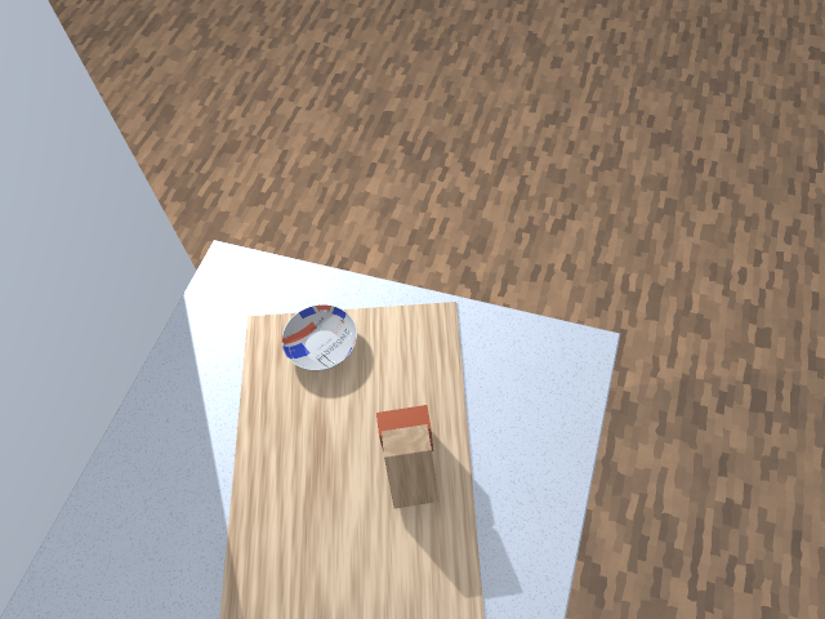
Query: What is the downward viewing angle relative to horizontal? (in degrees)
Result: About 58°.
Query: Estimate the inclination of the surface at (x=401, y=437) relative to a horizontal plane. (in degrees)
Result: About 23°.
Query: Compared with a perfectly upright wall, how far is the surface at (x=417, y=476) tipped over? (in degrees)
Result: About 23°.
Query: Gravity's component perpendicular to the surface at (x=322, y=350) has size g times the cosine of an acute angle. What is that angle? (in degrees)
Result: About 0°.
